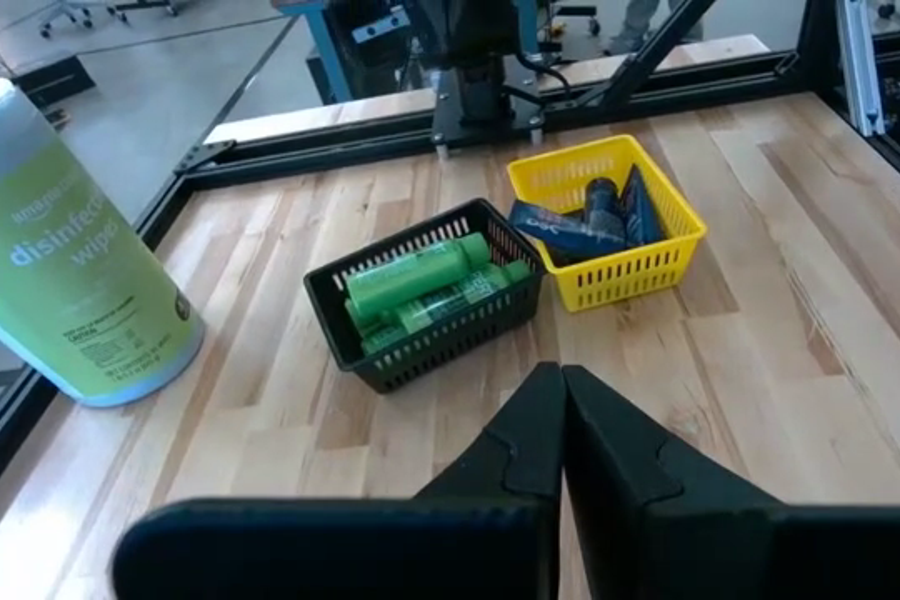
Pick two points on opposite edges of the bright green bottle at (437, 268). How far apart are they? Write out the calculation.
Physical size ≈ 9.8 cm
Opposite edges: (352, 301), (489, 249)
Size in the image = √((489 - 352)² + (301 - 249)²) = 147 px
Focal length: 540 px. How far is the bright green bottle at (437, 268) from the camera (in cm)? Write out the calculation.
Distance from the camera = focal length × physical size / size in the image = 540 × 9.8 / 147 = 36.0 cm
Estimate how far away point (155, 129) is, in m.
3.120
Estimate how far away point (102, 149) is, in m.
3.054
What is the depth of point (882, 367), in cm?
33.5
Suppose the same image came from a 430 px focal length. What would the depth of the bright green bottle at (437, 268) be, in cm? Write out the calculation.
Distance from the camera = focal length × physical size / size in the image = 430 × 9.8 / 147 = 28.7 cm
